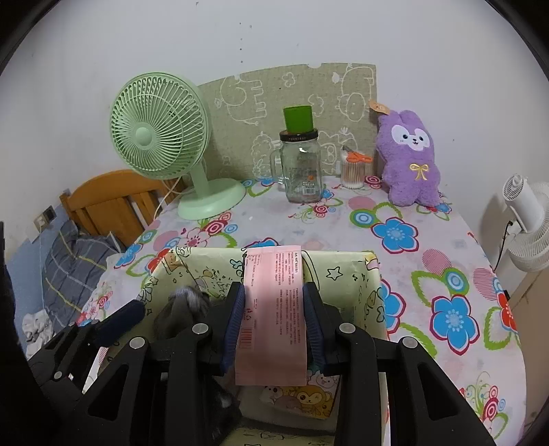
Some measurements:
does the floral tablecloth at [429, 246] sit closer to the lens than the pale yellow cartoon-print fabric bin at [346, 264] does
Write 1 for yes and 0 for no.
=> 0
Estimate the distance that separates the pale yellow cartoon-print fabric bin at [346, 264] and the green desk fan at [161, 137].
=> 330 millimeters.
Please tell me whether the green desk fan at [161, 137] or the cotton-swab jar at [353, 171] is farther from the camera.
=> The cotton-swab jar.
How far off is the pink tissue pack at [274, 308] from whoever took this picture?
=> 119 millimeters.
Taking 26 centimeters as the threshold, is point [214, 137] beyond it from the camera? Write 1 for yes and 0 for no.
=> 1
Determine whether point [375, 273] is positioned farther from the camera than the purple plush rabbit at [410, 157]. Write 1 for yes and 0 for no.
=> 0
